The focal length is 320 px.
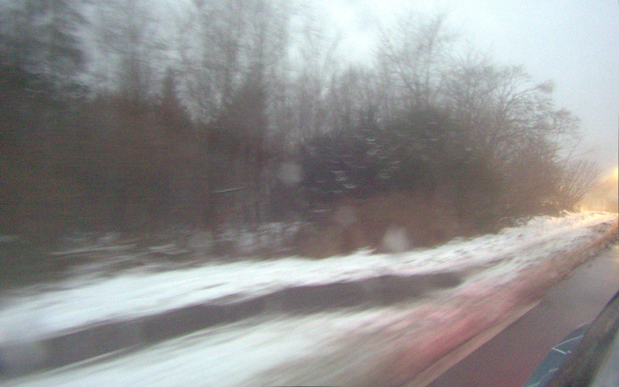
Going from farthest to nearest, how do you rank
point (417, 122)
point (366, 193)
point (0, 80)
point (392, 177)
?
point (417, 122), point (392, 177), point (366, 193), point (0, 80)

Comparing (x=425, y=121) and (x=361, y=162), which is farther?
(x=425, y=121)

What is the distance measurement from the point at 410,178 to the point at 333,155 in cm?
281

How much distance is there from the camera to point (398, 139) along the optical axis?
1169 centimetres

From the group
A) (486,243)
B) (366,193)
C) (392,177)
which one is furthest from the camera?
(392,177)

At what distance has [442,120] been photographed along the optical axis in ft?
41.1

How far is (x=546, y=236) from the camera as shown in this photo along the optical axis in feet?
34.5

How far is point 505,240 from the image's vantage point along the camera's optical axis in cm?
895

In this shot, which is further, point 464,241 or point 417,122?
point 417,122

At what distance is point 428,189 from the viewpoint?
36.0 ft

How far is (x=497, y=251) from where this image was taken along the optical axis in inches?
308

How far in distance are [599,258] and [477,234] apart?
10.1 ft

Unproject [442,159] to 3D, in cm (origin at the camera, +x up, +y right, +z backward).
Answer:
(99, 465, -1086)

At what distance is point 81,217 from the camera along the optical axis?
21.2ft

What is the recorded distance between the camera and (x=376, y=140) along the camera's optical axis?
1302cm

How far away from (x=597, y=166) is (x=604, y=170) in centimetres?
101

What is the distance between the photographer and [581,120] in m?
27.3

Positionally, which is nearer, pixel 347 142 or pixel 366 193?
pixel 366 193

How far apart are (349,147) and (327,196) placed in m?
1.91

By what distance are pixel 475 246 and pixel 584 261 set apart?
2.19m

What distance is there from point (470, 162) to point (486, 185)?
3.94 ft

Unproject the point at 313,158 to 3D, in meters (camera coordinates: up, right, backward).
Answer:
(1.29, 0.33, -13.67)

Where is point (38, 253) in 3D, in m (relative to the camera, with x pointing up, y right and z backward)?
(-0.97, -4.19, -5.02)
